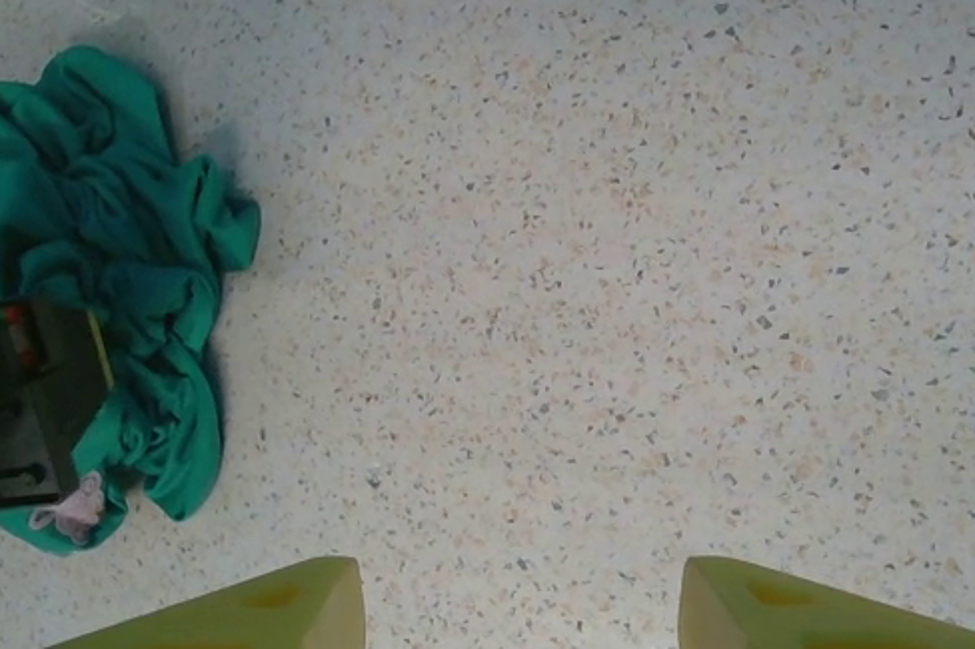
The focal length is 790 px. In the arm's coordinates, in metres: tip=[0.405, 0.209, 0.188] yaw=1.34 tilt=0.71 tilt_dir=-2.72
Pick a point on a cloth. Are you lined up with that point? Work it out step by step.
Cloth: at (112, 228)
Where the gripper would land, going straight down: (775, 455)
Error right in the image ≈ -0.259 m
Error up in the image ≈ 0.090 m
Image right, in the arm's axes = (cos(yaw), sin(yaw)) = (cos(1.34), sin(1.34)) = (0.229, 0.973)
Image up, in the arm's axes = (-sin(yaw), cos(yaw)) = (-0.973, 0.229)
Move = error right · image right + error up · image up = -0.259 · (0.229, 0.973) + 0.090 · (-0.973, 0.229) = (-0.147, -0.231) m
Goal = tip + move = (0.405, 0.209) + (-0.147, -0.231) = (0.258, -0.022) m
Distance to move = √((-0.147)² + (-0.231)²) = 0.274 m
Lined up (within 0.02 m)? 0.274 ≥ 0.02, so no
